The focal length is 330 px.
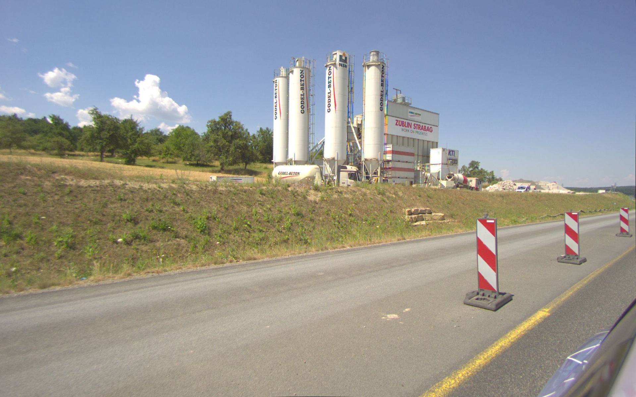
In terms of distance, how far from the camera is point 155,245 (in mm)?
9368

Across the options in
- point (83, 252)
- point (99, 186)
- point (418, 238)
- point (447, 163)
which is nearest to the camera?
point (83, 252)

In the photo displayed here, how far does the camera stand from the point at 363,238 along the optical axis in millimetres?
12101

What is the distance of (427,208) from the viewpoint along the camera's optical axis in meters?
20.9

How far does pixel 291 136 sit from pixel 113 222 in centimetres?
3588

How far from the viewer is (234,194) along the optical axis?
13.5 m

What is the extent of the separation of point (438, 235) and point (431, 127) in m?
57.0

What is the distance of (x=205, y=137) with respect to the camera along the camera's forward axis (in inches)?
2605

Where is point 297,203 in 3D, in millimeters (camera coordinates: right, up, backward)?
(-701, -369, -14728)

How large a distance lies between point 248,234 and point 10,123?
8160 cm

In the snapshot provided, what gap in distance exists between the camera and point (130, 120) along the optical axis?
65.5m

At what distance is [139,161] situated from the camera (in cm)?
7643

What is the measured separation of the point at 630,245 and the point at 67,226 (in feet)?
55.0

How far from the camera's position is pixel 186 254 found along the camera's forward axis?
31.4 ft

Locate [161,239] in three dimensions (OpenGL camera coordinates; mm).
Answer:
(-4507, -1281, -9708)

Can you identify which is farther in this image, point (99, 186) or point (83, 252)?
point (99, 186)

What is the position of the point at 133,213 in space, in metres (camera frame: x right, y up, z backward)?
(-5.52, -0.55, -10.06)

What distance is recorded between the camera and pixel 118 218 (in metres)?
9.68

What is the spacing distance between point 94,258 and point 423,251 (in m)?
8.56

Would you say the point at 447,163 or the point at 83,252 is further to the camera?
the point at 447,163

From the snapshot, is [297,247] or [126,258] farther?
[297,247]

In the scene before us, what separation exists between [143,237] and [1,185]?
3.86 metres

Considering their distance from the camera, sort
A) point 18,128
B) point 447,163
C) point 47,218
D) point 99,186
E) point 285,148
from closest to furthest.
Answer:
point 47,218 → point 99,186 → point 285,148 → point 447,163 → point 18,128
